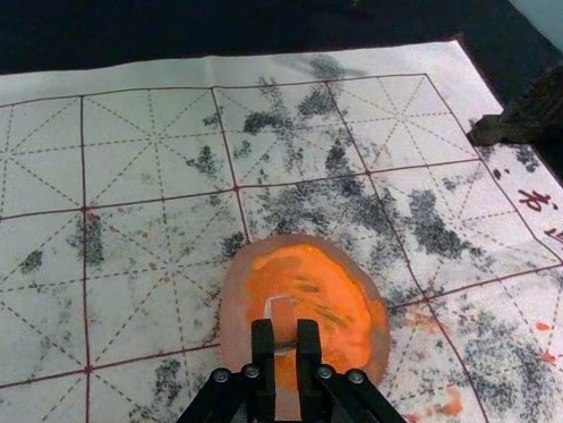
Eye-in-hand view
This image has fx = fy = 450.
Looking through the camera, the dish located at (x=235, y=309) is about 24.4 cm away.
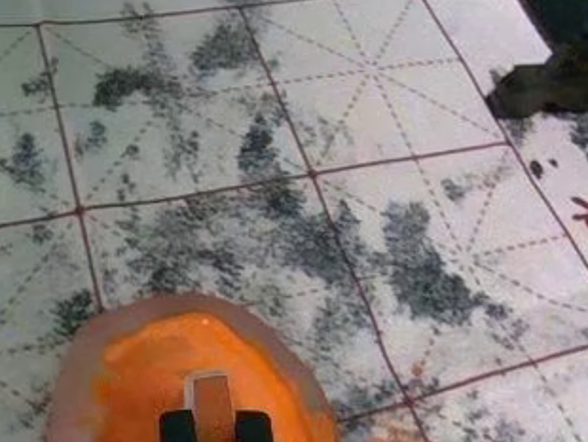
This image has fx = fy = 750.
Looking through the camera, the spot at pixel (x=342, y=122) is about 33.5 cm away.
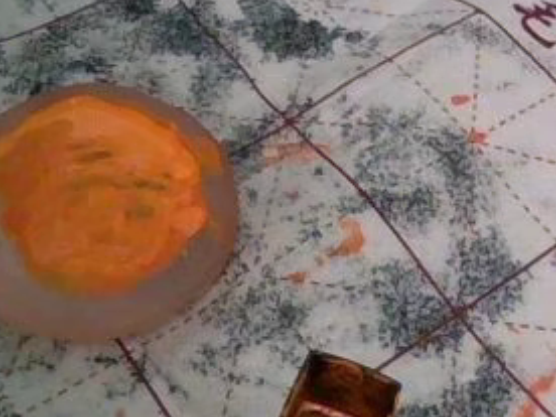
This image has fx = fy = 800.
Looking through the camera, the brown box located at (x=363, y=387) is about 20.5 cm away.
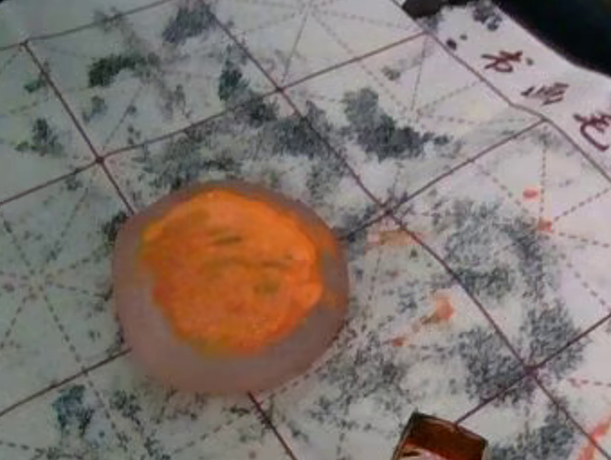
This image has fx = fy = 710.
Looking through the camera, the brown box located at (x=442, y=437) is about 21.6 cm away.
